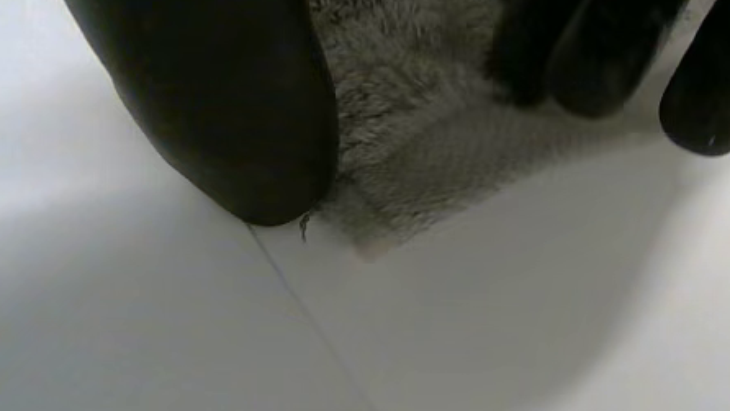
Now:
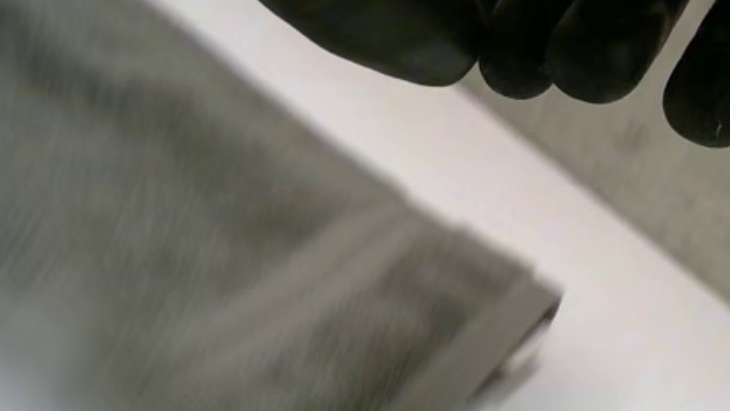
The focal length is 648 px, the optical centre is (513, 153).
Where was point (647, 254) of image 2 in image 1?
out of view
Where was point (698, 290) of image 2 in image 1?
out of view
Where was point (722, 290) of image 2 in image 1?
out of view
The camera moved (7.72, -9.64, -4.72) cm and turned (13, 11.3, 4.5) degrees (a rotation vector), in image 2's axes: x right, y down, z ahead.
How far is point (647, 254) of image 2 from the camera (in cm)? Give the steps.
Match in image 1: out of view, so can't triangulate
Depth by eye ≈ 57.6 cm
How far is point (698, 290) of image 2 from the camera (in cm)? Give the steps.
Match in image 1: out of view, so can't triangulate
Depth by eye ≈ 56.9 cm
